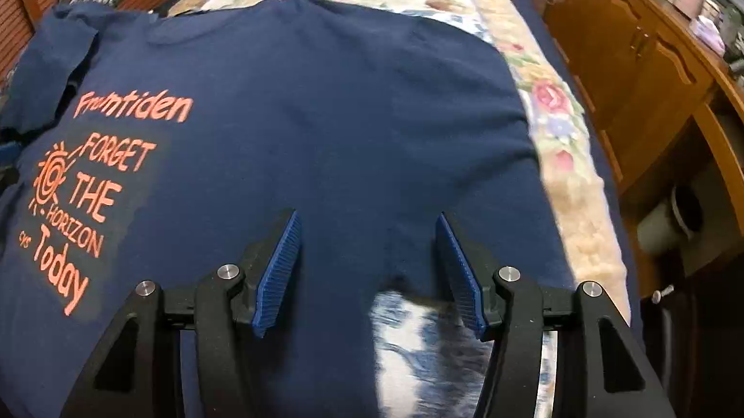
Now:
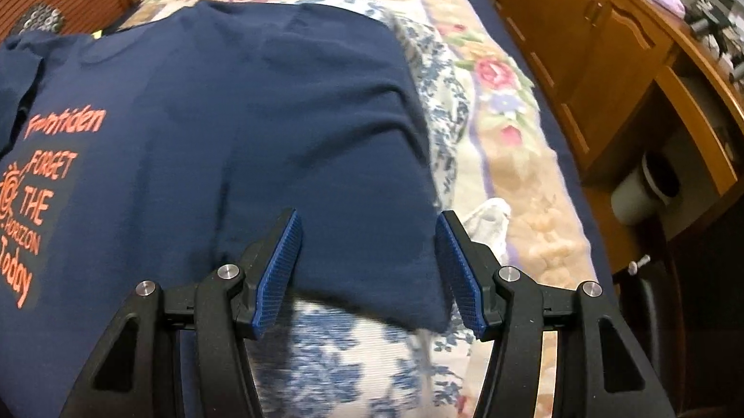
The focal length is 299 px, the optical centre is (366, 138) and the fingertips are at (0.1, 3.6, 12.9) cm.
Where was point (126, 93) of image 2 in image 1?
[217, 83]
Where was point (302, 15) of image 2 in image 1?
[418, 28]
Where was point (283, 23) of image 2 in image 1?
[399, 34]
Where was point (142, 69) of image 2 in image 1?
[237, 59]
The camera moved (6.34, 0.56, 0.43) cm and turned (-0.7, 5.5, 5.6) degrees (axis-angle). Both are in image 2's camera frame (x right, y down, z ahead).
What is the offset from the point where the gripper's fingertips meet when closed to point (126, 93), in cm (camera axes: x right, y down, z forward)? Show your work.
In image 1: (217, 83)
Lens distortion: too large to triangulate
Depth by eye ≈ 18.0 cm
Right of the camera ≈ -19.3 cm
Down from the camera ≈ -3.6 cm
Offset = (right, down, depth) − fingertips = (-19.3, -3.6, 18.0) − (0.1, 3.6, 12.9) = (-19.4, -7.2, 5.1) cm
Between the fingers? no
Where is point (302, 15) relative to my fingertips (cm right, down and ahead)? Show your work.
In image 1: (418, 28)
Lens distortion: too large to triangulate
Depth by eye ≈ 22.2 cm
Right of the camera ≈ -5.2 cm
Down from the camera ≈ -9.9 cm
Offset = (right, down, depth) − fingertips = (-5.2, -9.9, 22.2) − (0.1, 3.6, 12.9) = (-5.3, -13.5, 9.3) cm
Between the fingers? no
